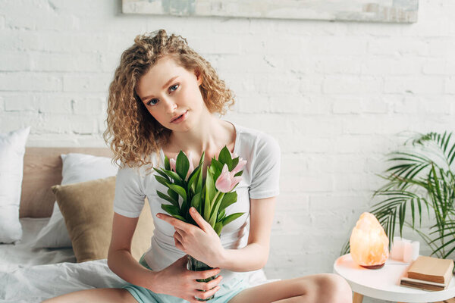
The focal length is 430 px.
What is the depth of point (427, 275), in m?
1.637
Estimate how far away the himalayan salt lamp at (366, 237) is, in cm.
175.4
